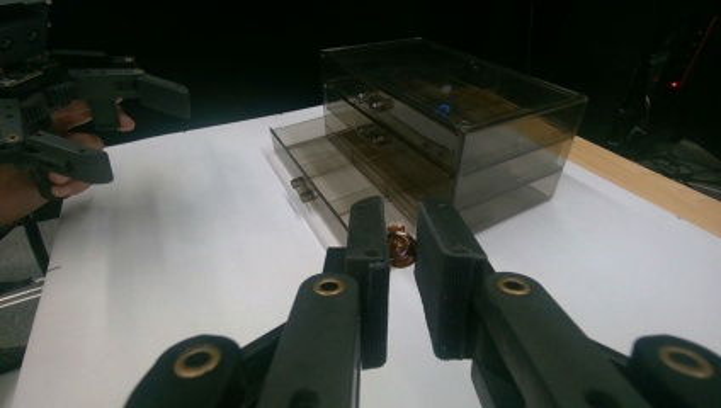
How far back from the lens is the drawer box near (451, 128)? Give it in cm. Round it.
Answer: 25 centimetres
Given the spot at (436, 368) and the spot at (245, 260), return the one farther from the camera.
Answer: the spot at (245, 260)
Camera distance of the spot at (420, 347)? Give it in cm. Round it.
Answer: 24 centimetres
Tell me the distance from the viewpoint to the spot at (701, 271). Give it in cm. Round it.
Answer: 28 centimetres
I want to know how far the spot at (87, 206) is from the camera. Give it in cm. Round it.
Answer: 35 centimetres
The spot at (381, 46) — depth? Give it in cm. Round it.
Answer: 42 centimetres
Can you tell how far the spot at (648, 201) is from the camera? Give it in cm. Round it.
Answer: 35 centimetres
